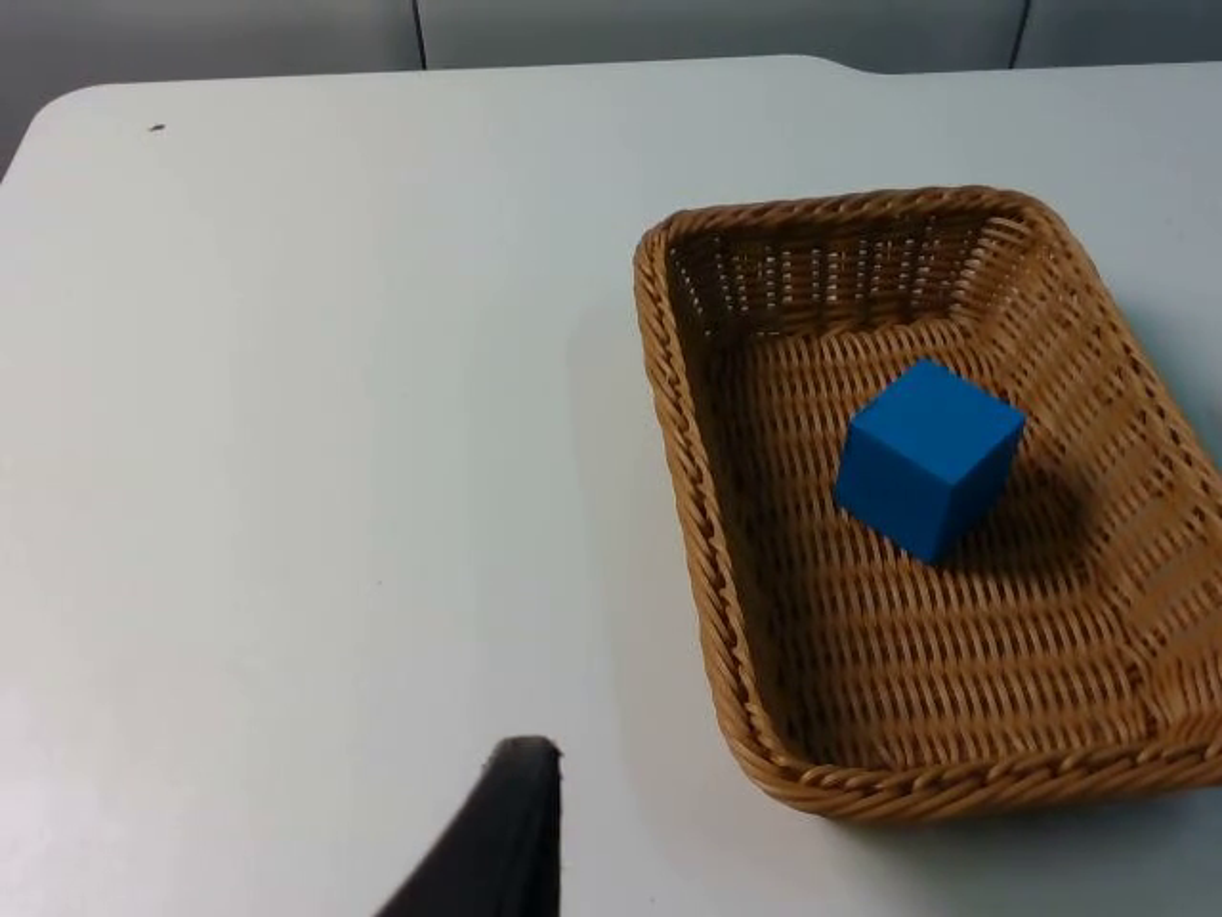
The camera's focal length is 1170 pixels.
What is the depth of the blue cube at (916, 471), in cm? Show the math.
Real size ≈ 7.1 cm
Opposite edges: (879, 534), (970, 382)
Size in pixels = √((970 - 879)² + (534 - 382)²) = 177 px
Distance from the camera = focal length · real size / size in pixels = 1170 · 7.1 / 177 = 46.9 cm
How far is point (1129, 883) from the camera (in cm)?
40.3
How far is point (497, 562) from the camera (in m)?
0.496
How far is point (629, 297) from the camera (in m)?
0.606
